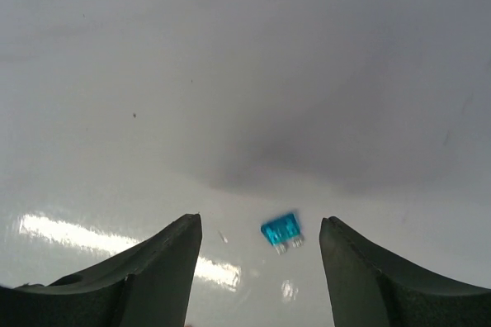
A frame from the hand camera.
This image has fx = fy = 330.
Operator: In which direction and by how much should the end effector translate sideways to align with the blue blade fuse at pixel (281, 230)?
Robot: Right: 0.014 m
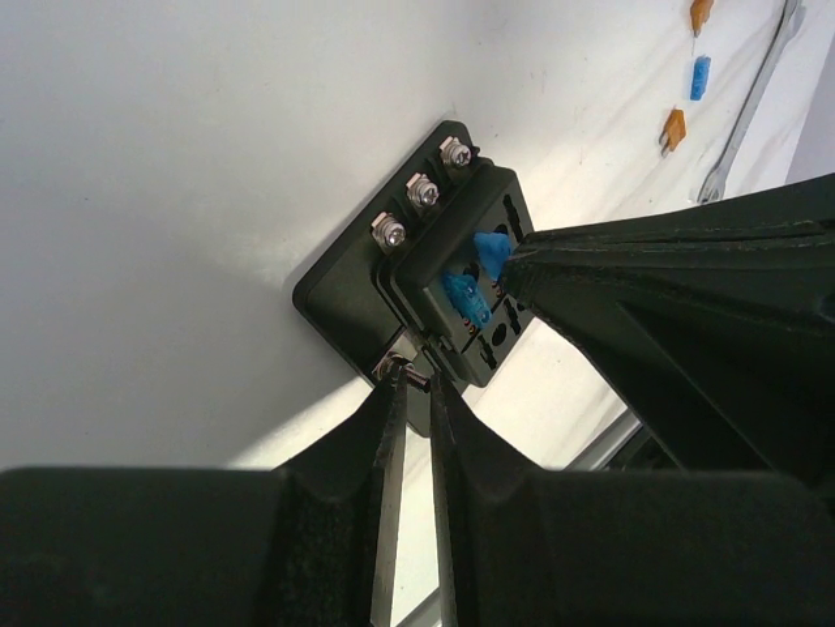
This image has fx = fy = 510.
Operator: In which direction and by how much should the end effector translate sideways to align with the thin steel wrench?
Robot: Right: 0.244 m
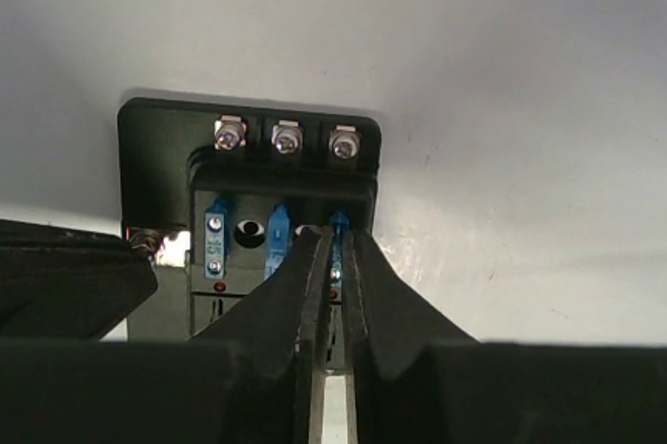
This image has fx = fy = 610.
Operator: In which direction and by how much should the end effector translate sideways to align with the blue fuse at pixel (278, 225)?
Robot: Left: 0.012 m
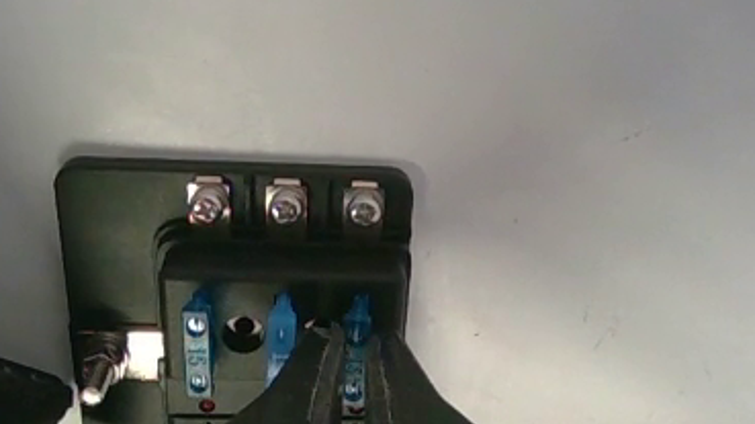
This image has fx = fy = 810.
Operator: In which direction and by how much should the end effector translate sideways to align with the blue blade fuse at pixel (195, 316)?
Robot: Left: 0.028 m
